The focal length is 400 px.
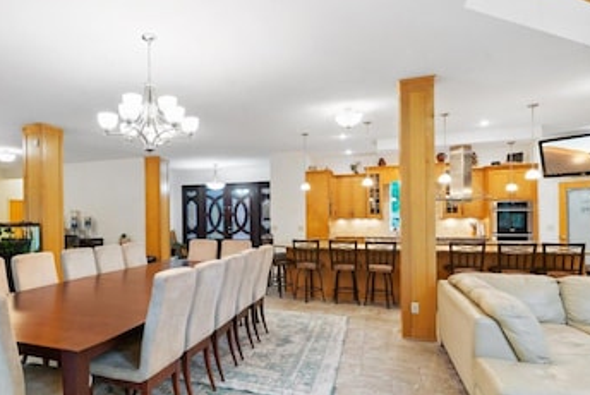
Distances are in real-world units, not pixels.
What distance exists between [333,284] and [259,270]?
2.52m

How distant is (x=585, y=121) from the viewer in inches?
280

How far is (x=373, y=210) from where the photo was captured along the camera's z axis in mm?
8605

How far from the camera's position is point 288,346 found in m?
3.87

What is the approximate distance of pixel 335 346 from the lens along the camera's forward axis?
396 cm

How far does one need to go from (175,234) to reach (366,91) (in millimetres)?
7616

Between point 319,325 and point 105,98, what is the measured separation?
11.6ft

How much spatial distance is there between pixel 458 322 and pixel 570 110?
450 centimetres

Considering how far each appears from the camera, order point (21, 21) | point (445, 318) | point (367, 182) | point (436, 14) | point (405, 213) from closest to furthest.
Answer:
point (21, 21) < point (436, 14) < point (445, 318) < point (405, 213) < point (367, 182)

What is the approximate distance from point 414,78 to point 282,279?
3.82 metres

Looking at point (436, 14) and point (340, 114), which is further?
point (340, 114)

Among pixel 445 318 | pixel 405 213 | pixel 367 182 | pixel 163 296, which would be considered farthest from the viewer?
pixel 367 182

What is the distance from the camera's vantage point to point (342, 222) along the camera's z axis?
8.90 meters

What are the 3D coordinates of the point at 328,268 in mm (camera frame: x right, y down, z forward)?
(398, 1076, 6194)

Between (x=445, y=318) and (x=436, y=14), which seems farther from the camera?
(x=445, y=318)

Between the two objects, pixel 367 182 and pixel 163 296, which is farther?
pixel 367 182

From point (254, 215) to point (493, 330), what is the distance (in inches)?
341

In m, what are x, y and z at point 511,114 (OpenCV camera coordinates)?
(2.76, -1.09, 6.35)

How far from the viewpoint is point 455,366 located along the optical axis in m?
3.35

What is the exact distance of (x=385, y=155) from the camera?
8.91m

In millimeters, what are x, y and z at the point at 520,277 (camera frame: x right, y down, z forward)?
(1745, 673, 3800)

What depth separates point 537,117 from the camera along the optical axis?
661 cm

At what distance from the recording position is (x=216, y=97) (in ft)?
14.8
